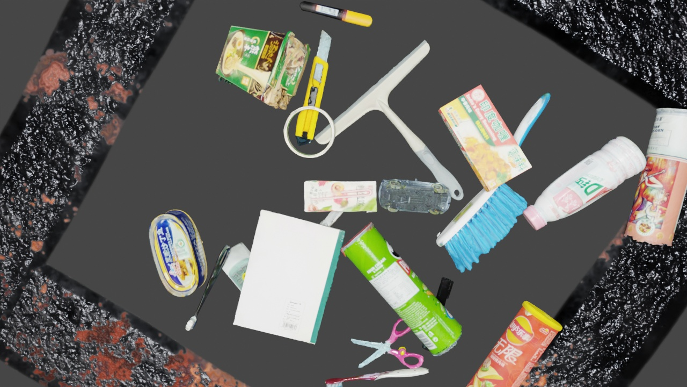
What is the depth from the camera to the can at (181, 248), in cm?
85.5
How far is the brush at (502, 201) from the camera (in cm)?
82.0
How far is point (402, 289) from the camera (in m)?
0.787
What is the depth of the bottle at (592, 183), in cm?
80.8
